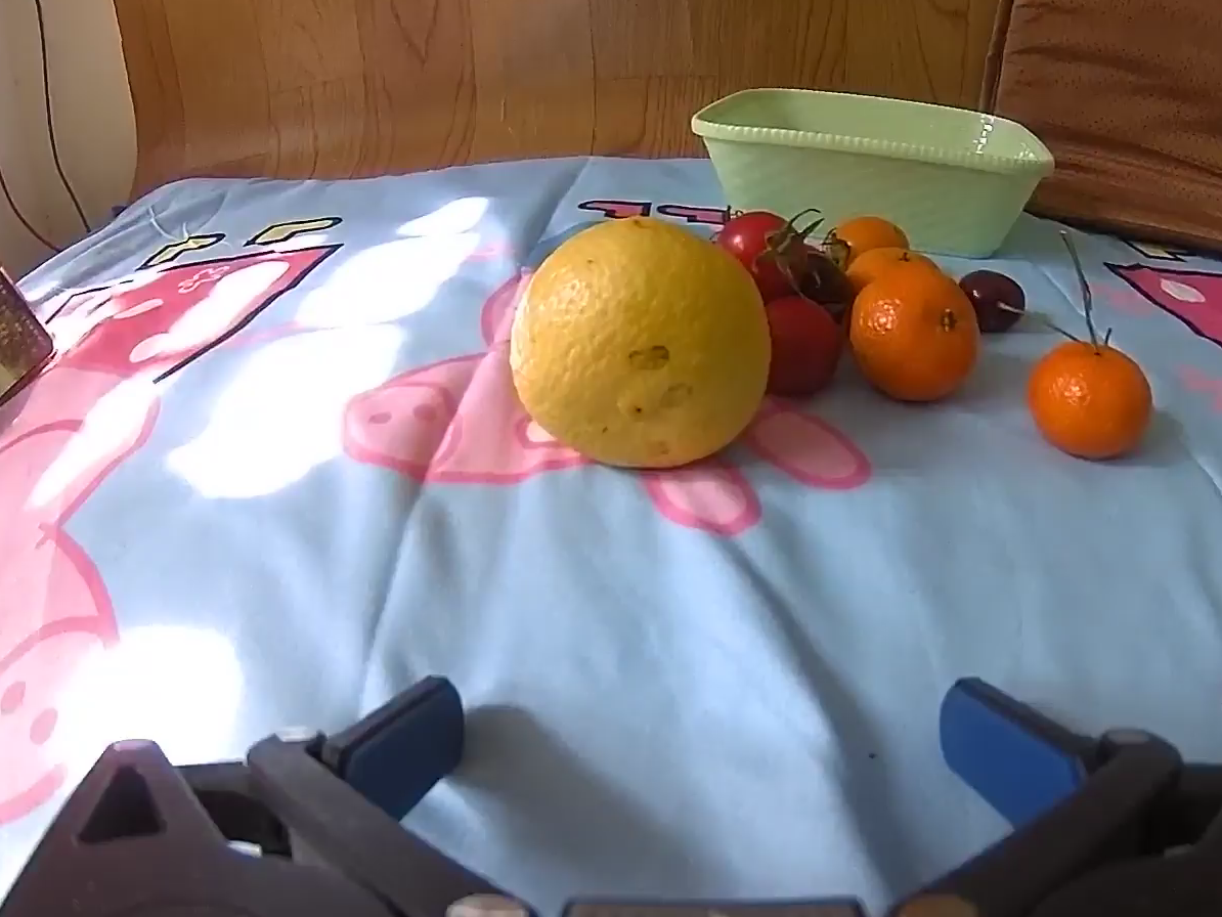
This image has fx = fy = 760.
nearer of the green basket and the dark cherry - The dark cherry.
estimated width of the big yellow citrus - 6 centimetres.
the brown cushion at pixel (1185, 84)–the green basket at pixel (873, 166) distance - 37 centimetres.
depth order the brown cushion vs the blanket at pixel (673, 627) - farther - The brown cushion.
